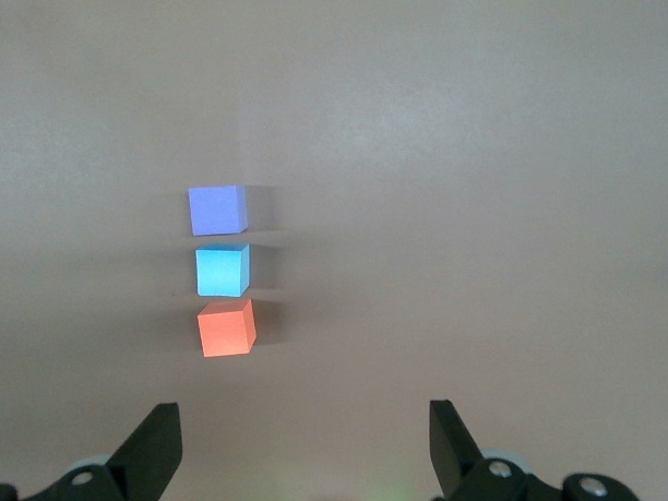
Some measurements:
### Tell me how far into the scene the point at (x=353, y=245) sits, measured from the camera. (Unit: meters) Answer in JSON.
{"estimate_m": 0.605}

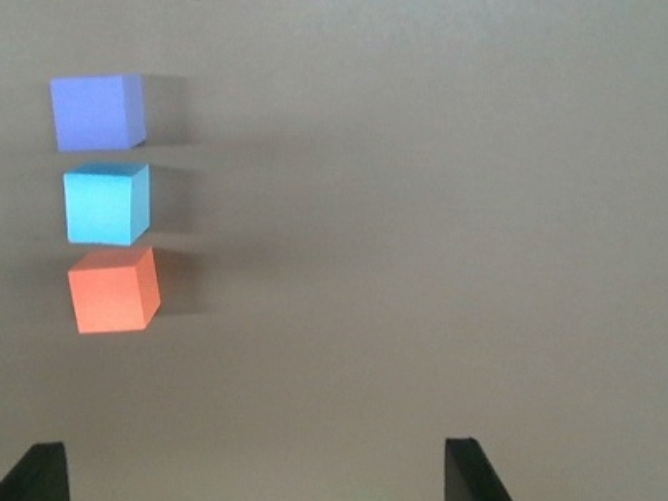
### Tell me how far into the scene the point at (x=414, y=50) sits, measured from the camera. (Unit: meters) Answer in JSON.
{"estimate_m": 0.557}

